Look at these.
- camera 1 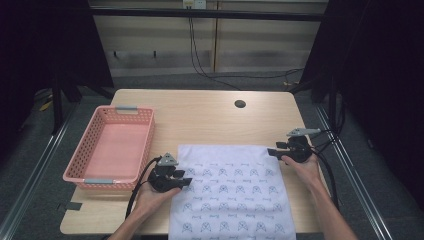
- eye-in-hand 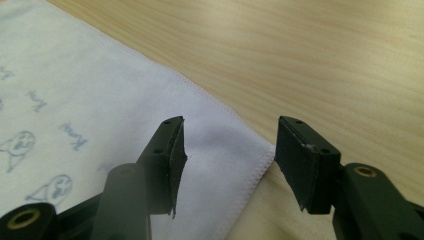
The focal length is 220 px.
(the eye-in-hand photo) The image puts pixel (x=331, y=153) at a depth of 2.7 inches.
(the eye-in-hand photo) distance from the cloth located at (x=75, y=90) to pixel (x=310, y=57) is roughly 7.5 inches
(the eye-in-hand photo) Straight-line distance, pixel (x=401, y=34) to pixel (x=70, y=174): 10.1 inches.
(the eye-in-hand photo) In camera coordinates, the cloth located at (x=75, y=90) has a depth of 7.0 inches.
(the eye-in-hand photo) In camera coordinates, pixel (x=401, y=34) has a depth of 6.7 inches.
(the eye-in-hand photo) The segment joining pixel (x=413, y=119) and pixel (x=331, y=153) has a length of 4.3 inches.
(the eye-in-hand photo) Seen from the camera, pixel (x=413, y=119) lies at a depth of 5.2 inches.
